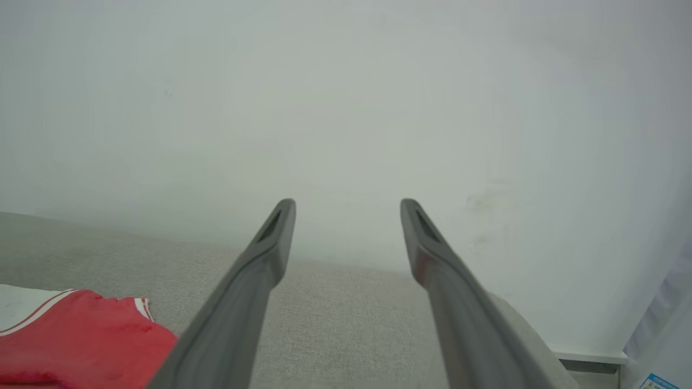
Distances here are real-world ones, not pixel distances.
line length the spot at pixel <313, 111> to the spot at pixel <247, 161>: 18.8 centimetres.
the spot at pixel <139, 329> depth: 25.0 centimetres.
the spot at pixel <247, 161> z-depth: 59.9 centimetres.
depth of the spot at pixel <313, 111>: 56.5 centimetres.
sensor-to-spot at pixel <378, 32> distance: 52.0 centimetres.
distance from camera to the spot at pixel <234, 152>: 59.5 centimetres.
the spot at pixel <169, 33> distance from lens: 54.0 centimetres.
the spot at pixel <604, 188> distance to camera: 57.5 centimetres.
